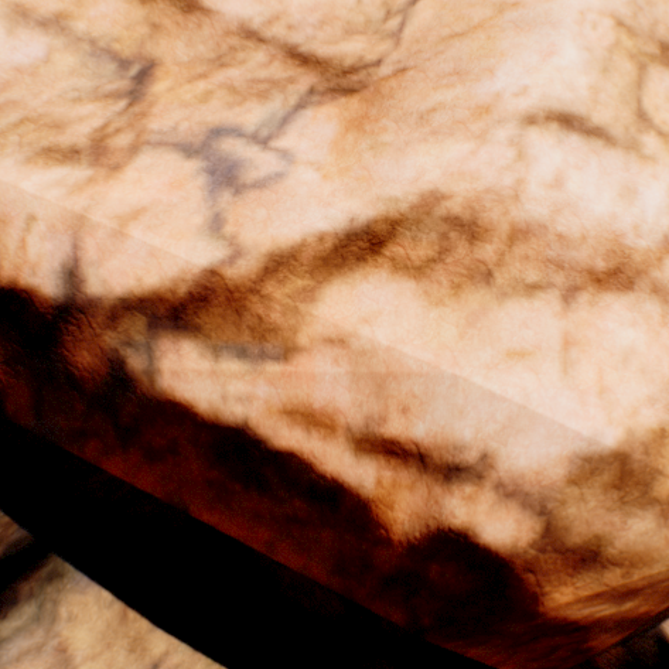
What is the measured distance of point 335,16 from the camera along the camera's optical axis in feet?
9.91

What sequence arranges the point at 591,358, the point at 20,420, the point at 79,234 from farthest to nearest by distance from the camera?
the point at 20,420 > the point at 79,234 > the point at 591,358

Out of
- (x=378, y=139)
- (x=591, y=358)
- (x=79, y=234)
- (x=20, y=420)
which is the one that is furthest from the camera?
(x=20, y=420)

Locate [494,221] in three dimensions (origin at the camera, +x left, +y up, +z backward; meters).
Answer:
(-0.77, 0.55, -2.07)

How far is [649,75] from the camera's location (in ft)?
8.15

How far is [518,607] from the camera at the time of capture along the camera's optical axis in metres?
2.33

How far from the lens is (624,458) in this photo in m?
1.96

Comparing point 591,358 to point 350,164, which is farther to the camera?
point 350,164

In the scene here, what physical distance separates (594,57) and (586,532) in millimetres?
2604

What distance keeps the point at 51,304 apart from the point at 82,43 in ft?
5.46

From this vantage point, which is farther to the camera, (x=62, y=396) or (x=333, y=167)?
(x=62, y=396)

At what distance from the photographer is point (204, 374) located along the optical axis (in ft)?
7.46

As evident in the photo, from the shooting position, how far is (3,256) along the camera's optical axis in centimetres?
250

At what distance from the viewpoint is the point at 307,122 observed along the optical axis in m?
2.58

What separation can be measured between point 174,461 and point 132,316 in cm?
80

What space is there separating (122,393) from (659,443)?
2.60m

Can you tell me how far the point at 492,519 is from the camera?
7.01 feet

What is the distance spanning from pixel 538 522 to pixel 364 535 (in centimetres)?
83

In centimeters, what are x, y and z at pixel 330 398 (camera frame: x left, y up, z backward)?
(1, -28, -211)

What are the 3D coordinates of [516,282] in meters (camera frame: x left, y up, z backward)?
(-0.84, 0.24, -2.00)

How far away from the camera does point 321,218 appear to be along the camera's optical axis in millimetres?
2238

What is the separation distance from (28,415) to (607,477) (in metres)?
3.02

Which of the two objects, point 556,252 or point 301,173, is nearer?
point 556,252
